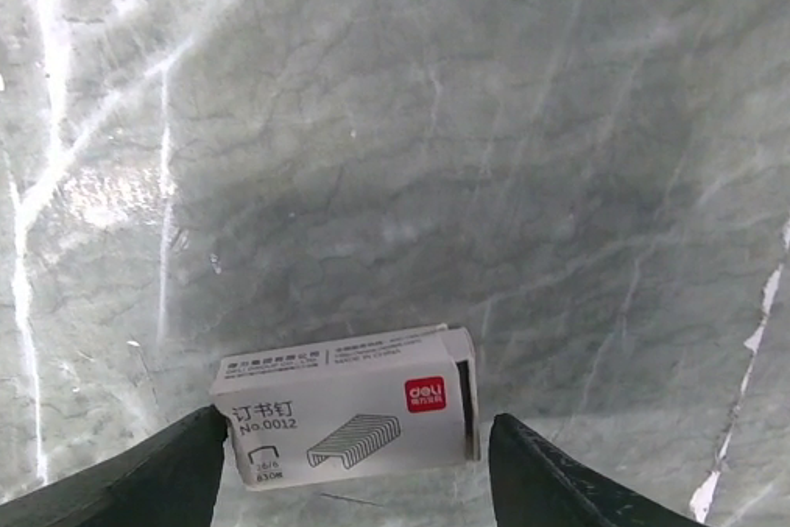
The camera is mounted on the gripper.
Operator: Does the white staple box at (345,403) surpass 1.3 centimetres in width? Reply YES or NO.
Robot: YES
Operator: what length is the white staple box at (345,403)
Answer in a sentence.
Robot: In real life, the white staple box at (345,403) is about 5.6 centimetres long.
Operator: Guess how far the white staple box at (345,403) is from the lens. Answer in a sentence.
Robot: Seen from the camera, the white staple box at (345,403) lies at a depth of 13.4 centimetres.
